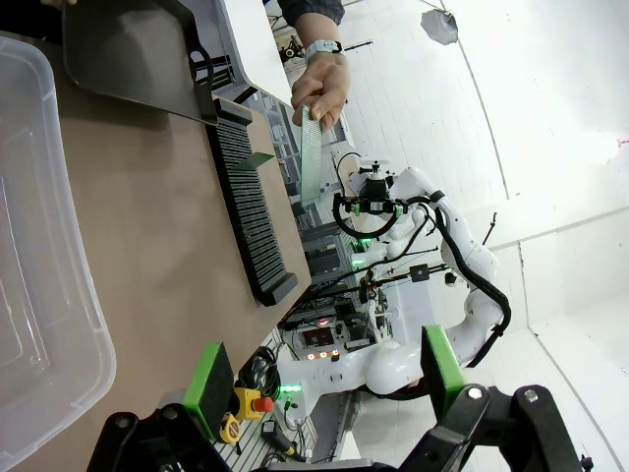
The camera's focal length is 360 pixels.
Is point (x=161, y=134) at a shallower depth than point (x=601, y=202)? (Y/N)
Y
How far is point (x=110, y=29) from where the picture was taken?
42.0 cm
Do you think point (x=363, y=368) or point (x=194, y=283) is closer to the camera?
point (x=194, y=283)
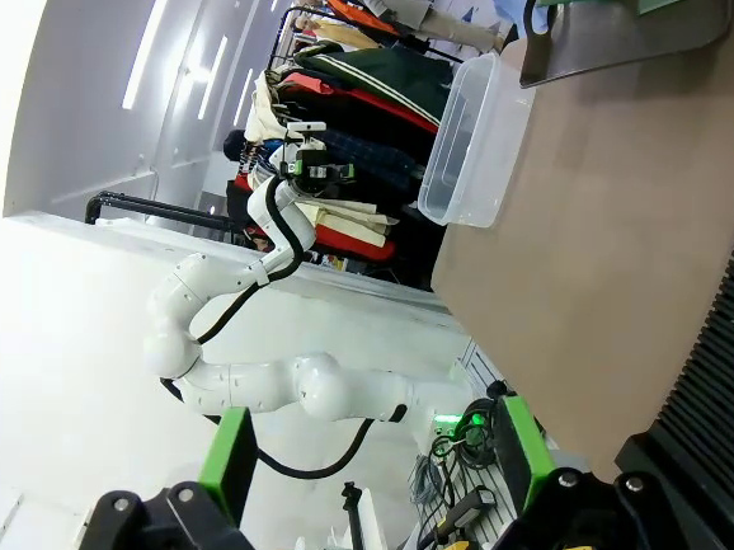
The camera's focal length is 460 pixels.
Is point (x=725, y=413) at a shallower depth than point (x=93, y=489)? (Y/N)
Y
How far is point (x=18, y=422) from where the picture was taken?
197.6 cm
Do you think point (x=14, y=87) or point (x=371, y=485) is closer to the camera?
point (x=14, y=87)
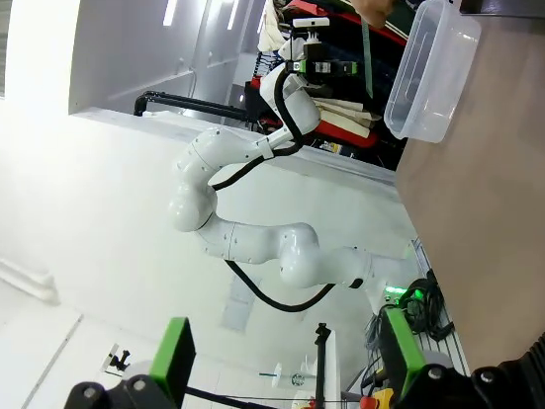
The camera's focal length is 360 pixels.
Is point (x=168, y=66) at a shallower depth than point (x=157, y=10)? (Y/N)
N
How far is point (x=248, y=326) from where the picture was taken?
258.1 cm
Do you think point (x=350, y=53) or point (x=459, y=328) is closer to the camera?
point (x=459, y=328)
